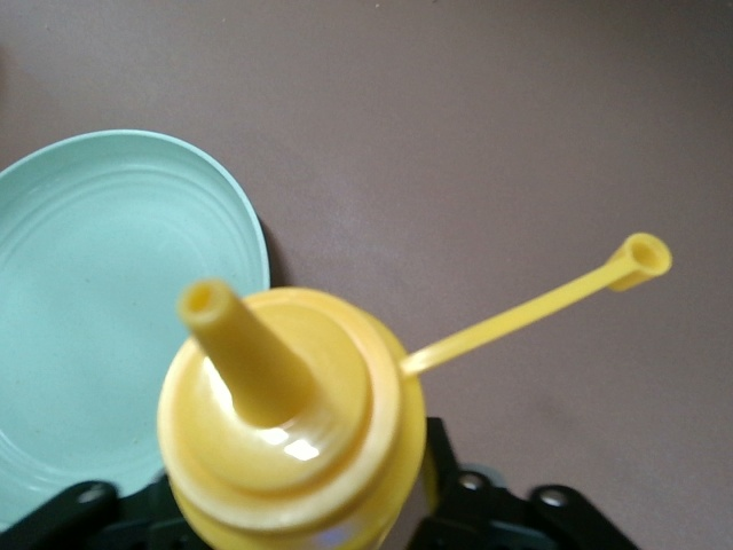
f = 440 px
How far back from the lens is the spot at (419,362)? 0.147 m
how far behind the spot at (490,202), depth-wise, is the spot at (97,123)? 0.050 m
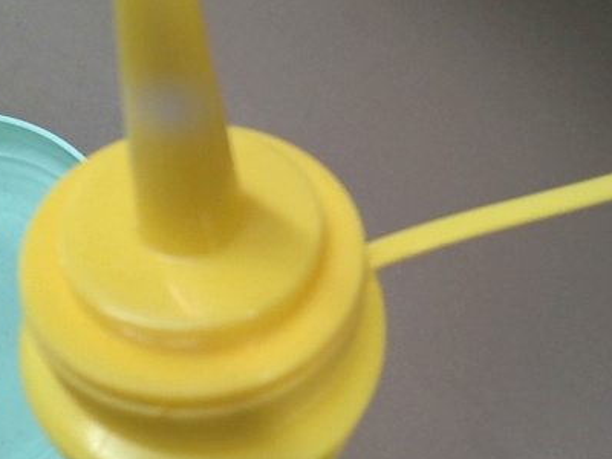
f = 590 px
How far back from the lens is the spot at (343,314)? 0.064 m
how far behind the spot at (361,322), depth-wise, is the spot at (542,266)? 0.205 m
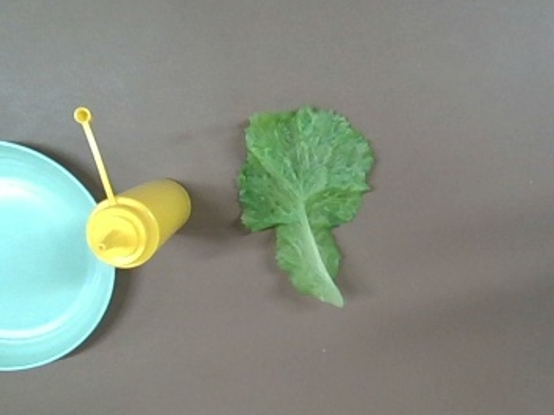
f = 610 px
How far back from the lens is the spot at (258,362)? 0.561 m
